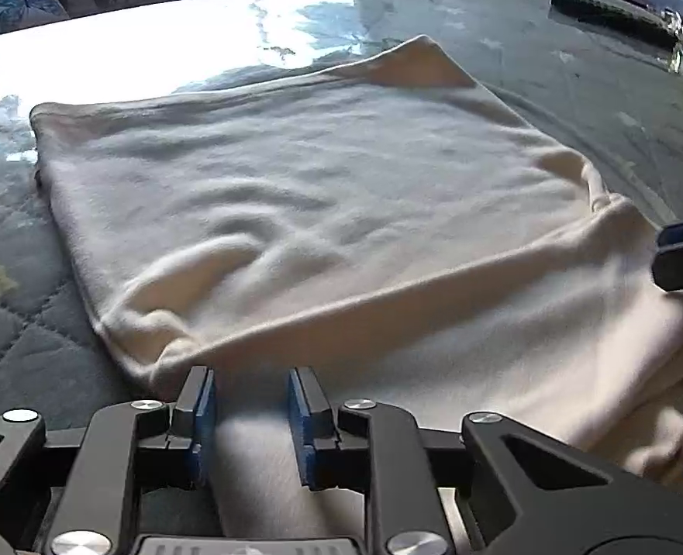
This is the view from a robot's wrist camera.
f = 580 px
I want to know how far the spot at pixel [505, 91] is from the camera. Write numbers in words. forty centimetres
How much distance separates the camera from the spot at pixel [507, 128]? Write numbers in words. thirty-five centimetres
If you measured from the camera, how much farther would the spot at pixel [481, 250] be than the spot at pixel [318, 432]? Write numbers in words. fifteen centimetres
